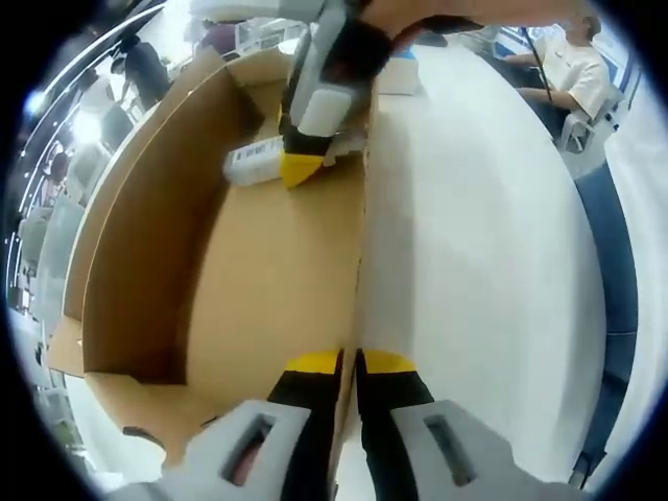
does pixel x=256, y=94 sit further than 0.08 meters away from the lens Yes.
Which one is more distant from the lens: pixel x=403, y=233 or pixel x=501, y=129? Pixel x=501, y=129 is the farther one.
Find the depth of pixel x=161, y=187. Roughly 0.118 meters.
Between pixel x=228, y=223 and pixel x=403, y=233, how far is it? 0.143 meters or so.
